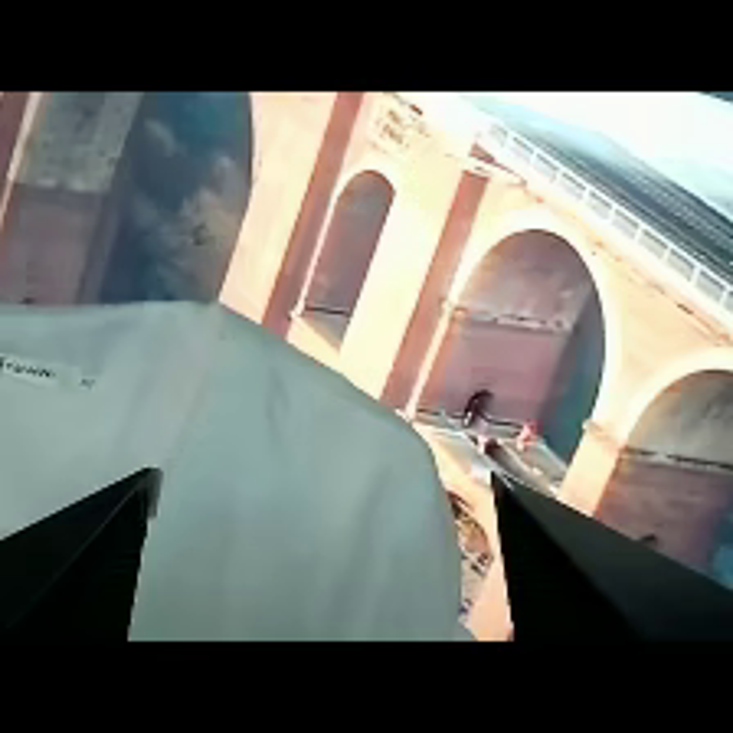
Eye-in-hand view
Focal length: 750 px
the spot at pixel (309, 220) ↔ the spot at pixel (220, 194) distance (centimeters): 4
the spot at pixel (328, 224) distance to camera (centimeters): 31
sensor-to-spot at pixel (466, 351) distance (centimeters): 31
